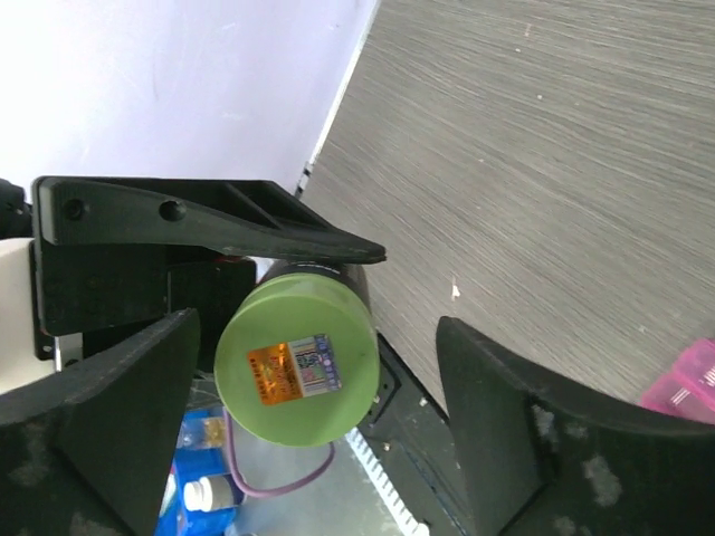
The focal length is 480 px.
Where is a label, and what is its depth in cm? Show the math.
Pixel: (292, 365)
Edges: (255, 379), (334, 361)
Size in pixels = √((334 - 255)² + (379 - 361)²) = 81 px
Actual size ≈ 2.4 cm
Distance = focal length · actual size / size in pixels = 480 · 2.4 / 81 = 14.2 cm
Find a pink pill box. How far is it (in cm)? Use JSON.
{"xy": [713, 385], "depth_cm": 28.1}
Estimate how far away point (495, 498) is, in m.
0.098
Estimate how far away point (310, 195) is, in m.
0.700
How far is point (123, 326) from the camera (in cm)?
19.9
